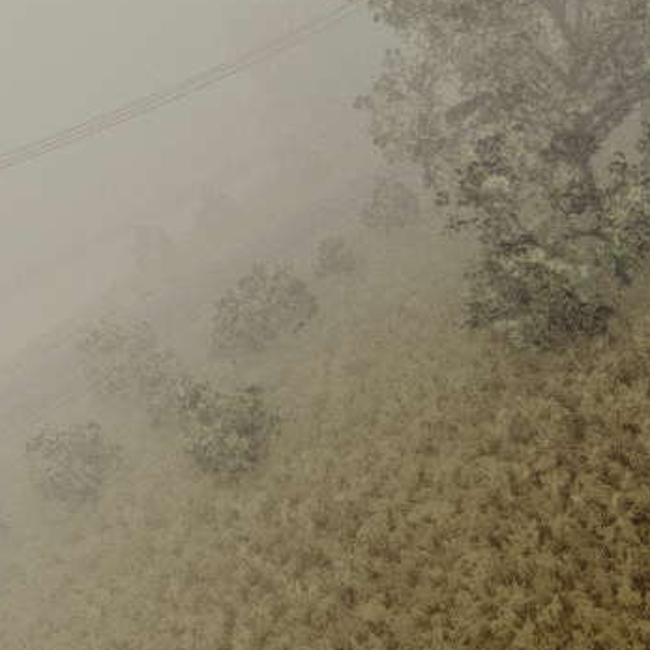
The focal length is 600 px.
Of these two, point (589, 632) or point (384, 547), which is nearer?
point (589, 632)

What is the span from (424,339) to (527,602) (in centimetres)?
1030

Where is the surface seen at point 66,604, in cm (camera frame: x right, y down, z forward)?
(-680, 729, 1757)

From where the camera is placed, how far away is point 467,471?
14.7 meters

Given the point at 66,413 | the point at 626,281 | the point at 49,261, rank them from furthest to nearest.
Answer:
the point at 49,261
the point at 66,413
the point at 626,281

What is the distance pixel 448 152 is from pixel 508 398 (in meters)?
7.52

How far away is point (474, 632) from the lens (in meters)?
11.5

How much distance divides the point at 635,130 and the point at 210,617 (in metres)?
28.4

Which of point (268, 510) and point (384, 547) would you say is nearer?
point (384, 547)

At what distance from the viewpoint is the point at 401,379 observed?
19398 millimetres

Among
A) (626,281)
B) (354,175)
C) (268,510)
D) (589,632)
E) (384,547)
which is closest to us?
(589,632)

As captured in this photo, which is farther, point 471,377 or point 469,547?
point 471,377

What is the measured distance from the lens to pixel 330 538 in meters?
15.0

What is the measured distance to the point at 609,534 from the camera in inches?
461

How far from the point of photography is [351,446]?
17.6 metres

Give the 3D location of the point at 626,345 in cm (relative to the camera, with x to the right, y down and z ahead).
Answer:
(822, 51, 1583)

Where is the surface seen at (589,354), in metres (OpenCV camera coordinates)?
(7.23, 0.76, 16.00)

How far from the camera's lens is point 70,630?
53.1 ft

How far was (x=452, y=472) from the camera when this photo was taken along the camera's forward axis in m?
14.8
